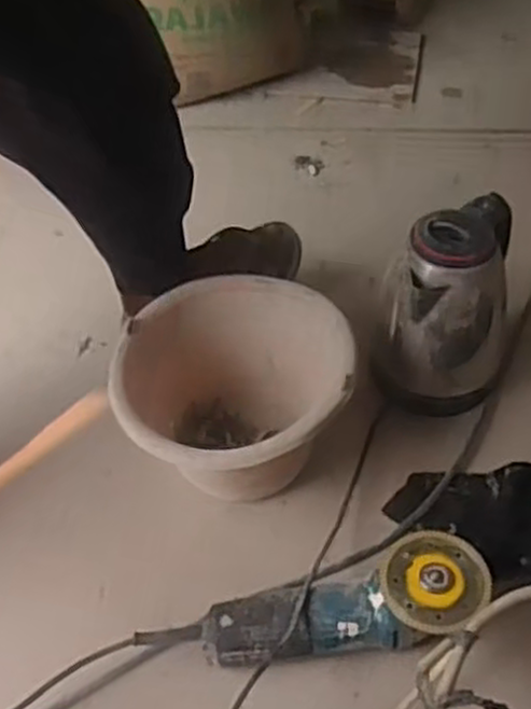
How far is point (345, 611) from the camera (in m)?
0.75
